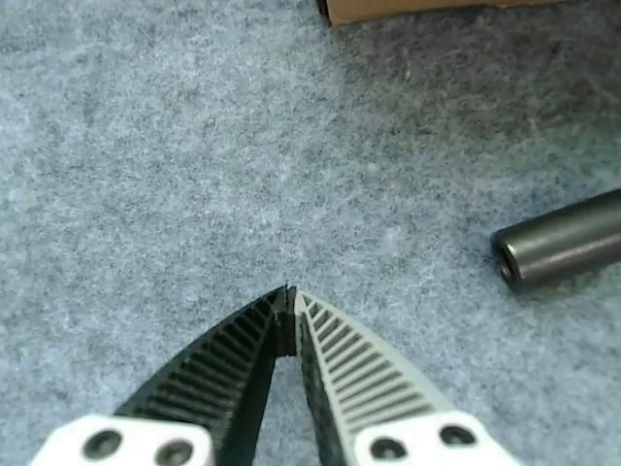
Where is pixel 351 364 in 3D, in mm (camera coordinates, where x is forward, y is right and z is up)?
(94, 9, -28)

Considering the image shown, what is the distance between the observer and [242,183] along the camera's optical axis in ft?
0.45

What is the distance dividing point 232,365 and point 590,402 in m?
0.10

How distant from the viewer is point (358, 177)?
132 millimetres

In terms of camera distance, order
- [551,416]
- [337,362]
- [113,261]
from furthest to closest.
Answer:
[113,261]
[551,416]
[337,362]

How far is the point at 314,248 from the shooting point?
0.437 ft

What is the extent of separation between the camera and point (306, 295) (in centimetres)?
12.2

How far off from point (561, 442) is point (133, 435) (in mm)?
110

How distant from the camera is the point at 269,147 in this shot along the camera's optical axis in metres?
0.14

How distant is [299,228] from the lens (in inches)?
5.29

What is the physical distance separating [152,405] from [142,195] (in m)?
0.08

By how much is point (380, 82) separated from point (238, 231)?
6.3 centimetres

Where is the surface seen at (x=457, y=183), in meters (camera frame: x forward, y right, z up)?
(0.128, 0.043, 0.014)

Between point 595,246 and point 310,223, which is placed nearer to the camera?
point 595,246

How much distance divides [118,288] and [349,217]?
3.06 inches

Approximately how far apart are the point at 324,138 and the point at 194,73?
0.05 metres

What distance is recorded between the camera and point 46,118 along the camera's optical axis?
0.488 feet

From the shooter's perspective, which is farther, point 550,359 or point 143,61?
point 143,61

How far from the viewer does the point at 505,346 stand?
12.3cm

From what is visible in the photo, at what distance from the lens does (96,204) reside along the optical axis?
0.474 ft

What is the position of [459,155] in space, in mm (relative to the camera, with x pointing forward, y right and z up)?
(128, 43, 22)

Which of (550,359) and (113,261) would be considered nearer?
(550,359)

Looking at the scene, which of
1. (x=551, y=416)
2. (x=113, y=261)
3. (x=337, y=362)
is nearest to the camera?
(x=337, y=362)
